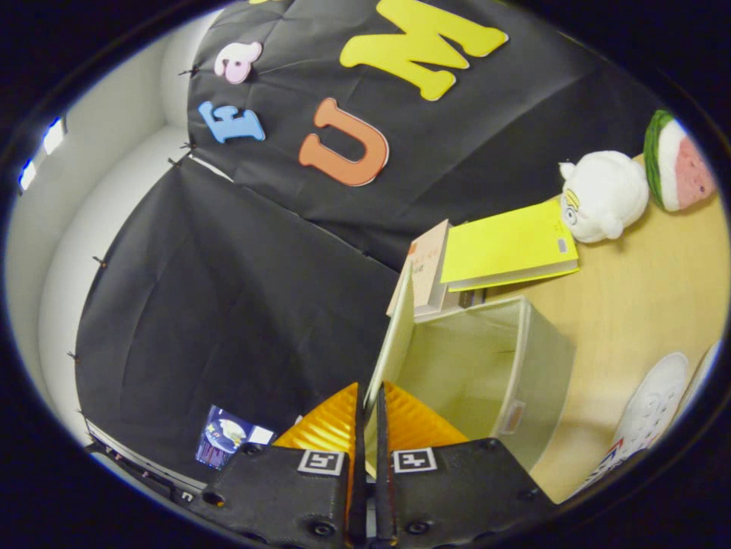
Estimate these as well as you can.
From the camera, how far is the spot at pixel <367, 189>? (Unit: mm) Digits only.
788

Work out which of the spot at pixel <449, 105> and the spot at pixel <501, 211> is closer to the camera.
spot at pixel <449, 105>

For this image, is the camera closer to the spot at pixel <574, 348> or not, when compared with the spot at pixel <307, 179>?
Yes.

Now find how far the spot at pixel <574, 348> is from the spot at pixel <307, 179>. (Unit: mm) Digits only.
966

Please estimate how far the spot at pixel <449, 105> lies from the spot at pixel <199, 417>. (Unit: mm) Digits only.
1459

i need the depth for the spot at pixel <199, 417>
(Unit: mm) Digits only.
655

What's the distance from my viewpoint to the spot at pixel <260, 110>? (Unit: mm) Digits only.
606

